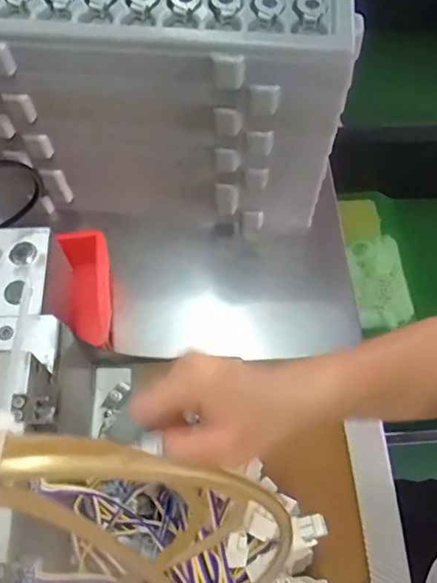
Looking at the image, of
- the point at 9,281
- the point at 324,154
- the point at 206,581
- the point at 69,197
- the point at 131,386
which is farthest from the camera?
the point at 69,197

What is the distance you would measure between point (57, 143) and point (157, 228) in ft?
0.53

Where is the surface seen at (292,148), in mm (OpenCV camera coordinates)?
(72, -137, 497)

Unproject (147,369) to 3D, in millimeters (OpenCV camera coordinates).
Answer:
(-68, 75, 469)

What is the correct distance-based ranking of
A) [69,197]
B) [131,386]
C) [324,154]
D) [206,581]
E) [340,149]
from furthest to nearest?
[340,149], [69,197], [324,154], [131,386], [206,581]

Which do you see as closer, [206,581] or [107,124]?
[206,581]

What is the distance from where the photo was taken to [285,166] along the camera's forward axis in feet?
1.71

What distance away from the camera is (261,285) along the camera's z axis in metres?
0.75

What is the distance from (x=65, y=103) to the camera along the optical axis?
1.546ft

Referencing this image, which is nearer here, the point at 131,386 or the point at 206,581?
the point at 206,581

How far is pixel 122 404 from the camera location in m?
0.44

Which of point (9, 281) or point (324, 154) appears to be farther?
point (324, 154)

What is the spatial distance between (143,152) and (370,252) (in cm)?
49.7

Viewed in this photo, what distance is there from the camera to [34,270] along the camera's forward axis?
0.41 meters

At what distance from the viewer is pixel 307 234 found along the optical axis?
0.63 meters

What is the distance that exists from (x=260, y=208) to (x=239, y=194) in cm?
3.6

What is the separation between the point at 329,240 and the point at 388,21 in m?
0.77

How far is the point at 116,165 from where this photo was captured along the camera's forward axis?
546mm

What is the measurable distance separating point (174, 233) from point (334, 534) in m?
0.40

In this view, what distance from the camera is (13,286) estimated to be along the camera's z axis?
0.41m

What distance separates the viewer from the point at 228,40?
1.349 feet

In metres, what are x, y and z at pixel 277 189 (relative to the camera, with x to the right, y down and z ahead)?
(0.064, -0.109, 0.555)

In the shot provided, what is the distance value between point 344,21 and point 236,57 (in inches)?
3.58
